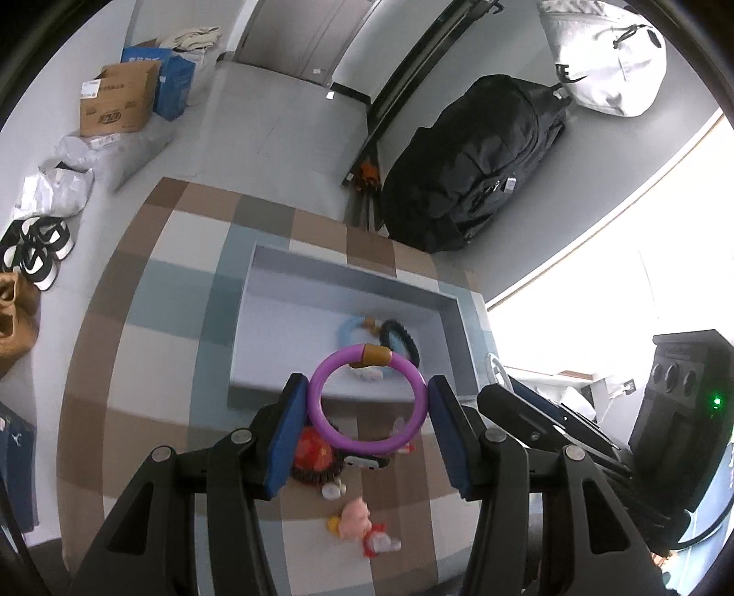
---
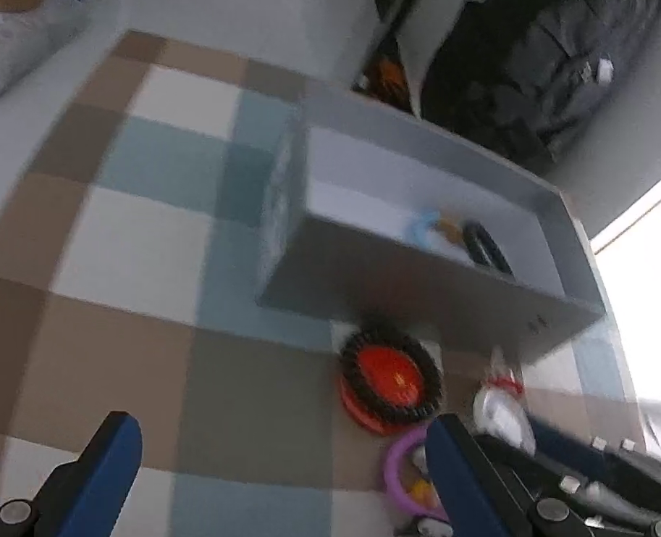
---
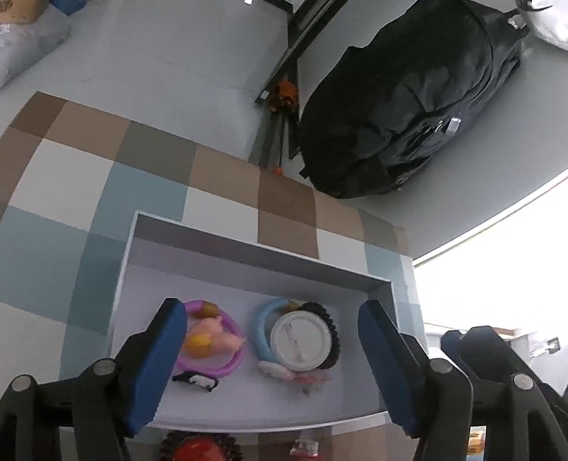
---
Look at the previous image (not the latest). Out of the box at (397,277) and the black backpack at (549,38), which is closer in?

box

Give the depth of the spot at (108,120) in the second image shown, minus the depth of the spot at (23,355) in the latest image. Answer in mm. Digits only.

111

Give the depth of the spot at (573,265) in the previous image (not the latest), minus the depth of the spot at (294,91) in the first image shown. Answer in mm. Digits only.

-1206

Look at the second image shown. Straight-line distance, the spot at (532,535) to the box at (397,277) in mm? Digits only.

126

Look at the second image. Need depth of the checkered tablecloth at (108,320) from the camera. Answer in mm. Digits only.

163

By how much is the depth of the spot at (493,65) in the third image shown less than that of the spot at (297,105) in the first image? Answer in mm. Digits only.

1040

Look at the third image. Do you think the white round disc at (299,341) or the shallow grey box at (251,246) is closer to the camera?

shallow grey box

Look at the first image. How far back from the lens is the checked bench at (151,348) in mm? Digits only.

157

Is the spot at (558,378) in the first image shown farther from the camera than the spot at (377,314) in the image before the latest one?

yep

